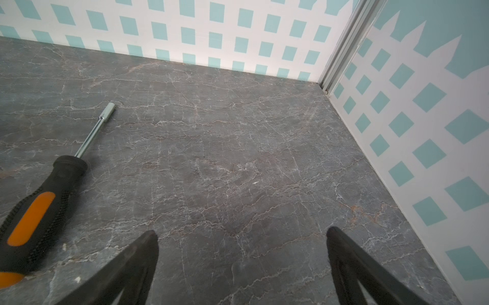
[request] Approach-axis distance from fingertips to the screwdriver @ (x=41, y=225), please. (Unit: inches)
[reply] 1.1 in
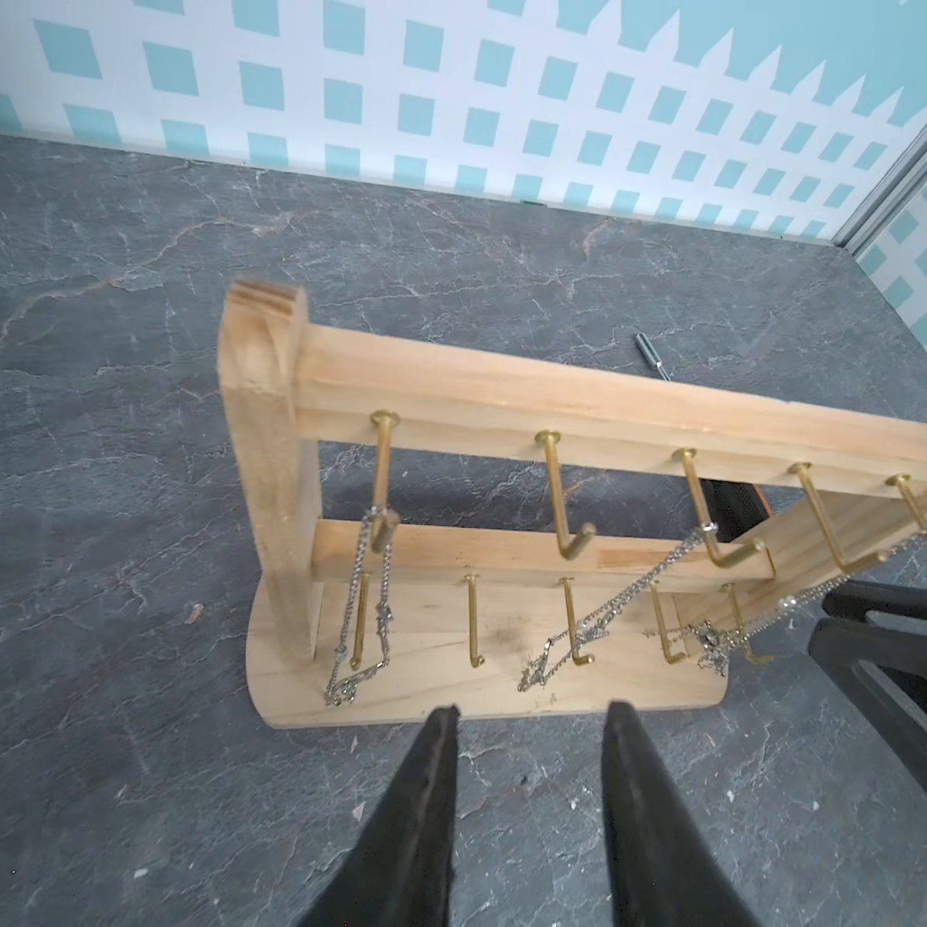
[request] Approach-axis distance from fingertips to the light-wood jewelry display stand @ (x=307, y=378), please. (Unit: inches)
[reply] 1.7 in
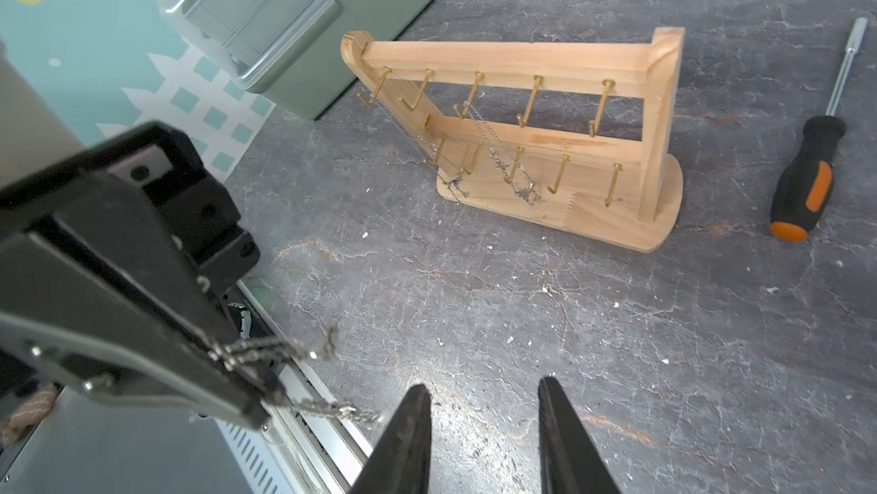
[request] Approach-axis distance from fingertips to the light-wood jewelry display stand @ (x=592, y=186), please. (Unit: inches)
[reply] 10.1 in
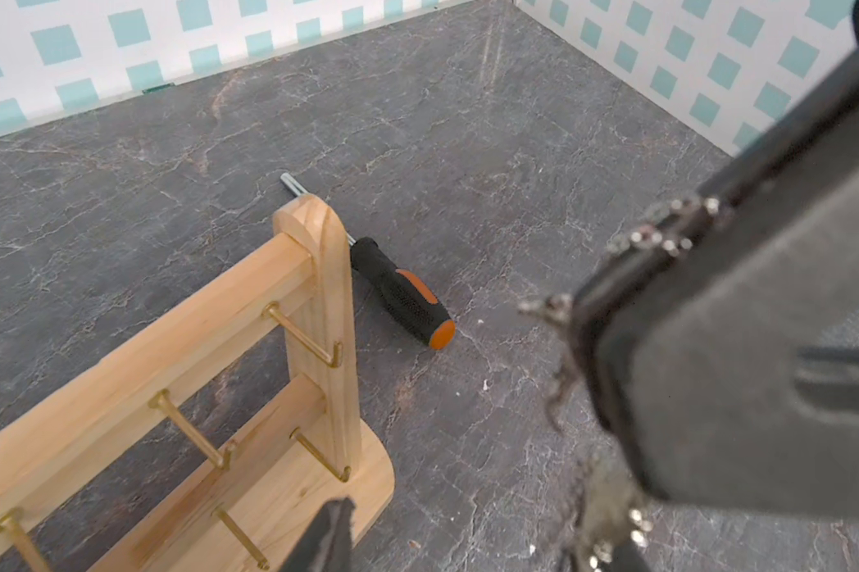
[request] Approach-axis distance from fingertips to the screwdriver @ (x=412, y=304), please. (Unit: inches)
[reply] 9.7 in
